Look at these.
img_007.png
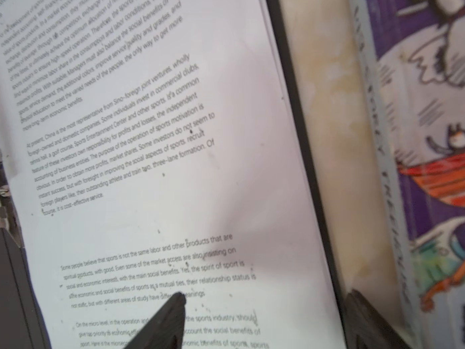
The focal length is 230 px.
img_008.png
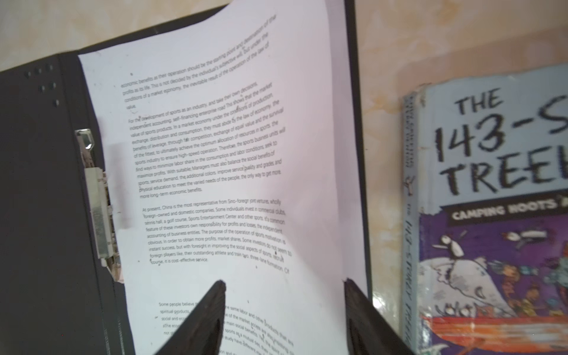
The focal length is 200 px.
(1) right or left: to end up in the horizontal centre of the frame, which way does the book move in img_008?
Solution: Left.
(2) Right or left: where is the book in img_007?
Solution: Left.
